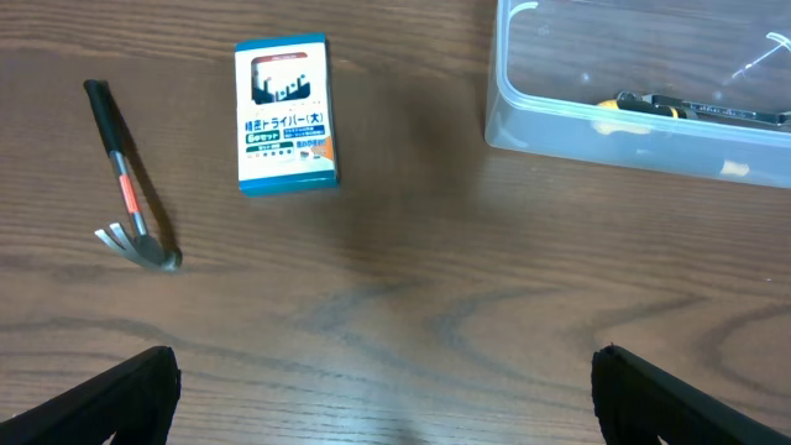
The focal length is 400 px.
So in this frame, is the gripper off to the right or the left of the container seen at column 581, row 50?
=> left
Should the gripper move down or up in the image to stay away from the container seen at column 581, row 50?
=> down
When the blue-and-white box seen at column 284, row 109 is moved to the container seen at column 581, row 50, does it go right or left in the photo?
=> right
